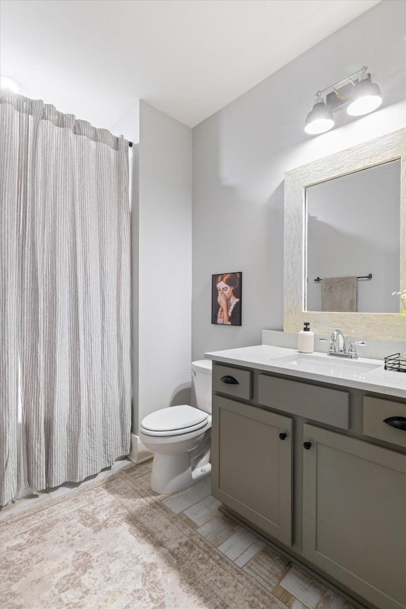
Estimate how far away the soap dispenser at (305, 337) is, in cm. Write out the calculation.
Edges: (306, 322), (305, 353)
Physical size: about 17.4 cm
Apparent size = sqrt((306 - 305)^2 + (353 - 322)^2) = 31 px
Focal length: about 310 px
Depth = focal length * physical size / apparent size = 310 * 17.4 / 31 = 174.0 cm
